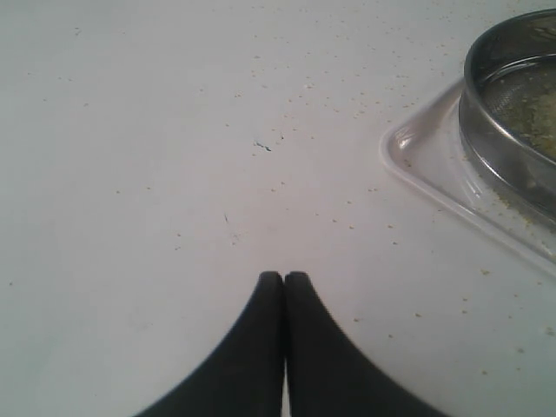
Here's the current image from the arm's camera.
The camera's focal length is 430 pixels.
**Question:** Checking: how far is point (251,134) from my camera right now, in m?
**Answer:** 0.327 m.

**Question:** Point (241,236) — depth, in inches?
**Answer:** The depth is 10.4 in.

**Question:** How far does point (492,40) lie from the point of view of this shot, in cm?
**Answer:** Maybe 31.5 cm.

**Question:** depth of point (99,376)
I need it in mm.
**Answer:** The camera is 210 mm from point (99,376).

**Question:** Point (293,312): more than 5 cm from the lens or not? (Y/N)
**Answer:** Y.

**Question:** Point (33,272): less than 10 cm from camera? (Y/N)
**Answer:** N.

